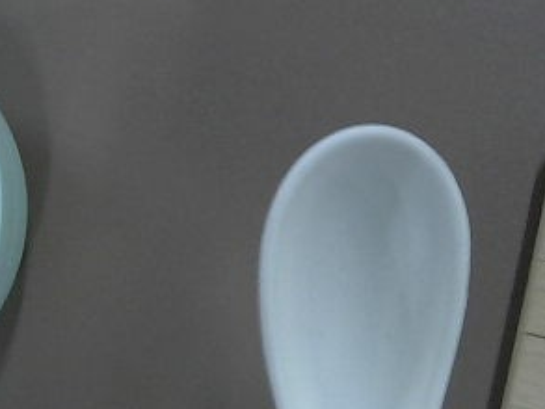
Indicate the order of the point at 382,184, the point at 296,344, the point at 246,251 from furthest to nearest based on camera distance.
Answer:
the point at 246,251 > the point at 382,184 > the point at 296,344

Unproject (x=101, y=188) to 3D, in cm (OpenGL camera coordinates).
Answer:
(-6.1, 0.6, -30.9)

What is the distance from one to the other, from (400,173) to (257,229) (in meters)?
0.110

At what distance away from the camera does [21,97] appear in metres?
0.318

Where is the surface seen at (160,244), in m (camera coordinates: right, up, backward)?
(-0.039, -0.014, -0.303)

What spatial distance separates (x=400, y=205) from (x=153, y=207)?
13.7cm

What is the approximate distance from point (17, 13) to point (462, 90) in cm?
16.6

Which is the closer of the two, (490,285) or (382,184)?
(382,184)

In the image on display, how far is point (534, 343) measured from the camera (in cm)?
25.9

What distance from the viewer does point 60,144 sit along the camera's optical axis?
0.314m

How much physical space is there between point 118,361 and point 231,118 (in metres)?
0.094

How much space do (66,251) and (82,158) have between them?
0.111ft

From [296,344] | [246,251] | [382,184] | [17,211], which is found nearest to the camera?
[296,344]

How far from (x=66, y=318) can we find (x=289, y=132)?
103mm

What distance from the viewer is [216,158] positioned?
30.1cm

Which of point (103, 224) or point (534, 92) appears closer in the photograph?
point (534, 92)

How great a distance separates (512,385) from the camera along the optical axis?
0.855 feet

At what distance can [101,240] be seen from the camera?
0.308 m

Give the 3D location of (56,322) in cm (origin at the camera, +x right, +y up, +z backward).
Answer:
(-7.7, -4.2, -31.0)

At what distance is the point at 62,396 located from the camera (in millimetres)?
308

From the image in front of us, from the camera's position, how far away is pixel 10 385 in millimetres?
312

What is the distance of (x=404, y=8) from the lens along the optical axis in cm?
29.0

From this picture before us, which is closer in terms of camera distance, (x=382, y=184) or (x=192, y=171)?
(x=382, y=184)
